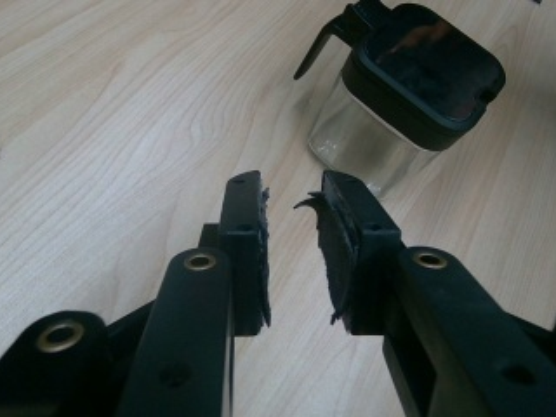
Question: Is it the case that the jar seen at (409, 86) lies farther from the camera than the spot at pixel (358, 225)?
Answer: Yes

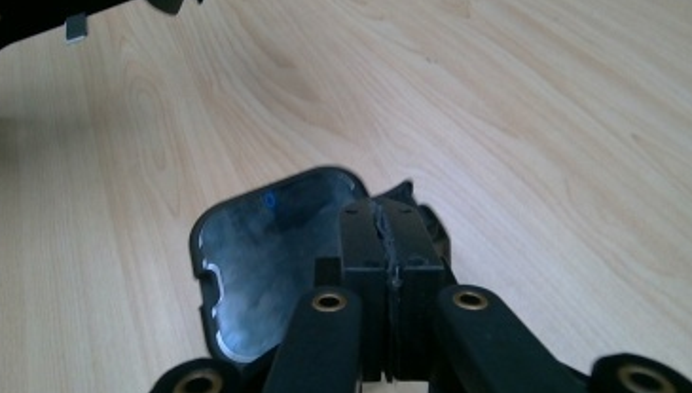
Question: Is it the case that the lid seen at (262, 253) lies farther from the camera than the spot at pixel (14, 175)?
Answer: No

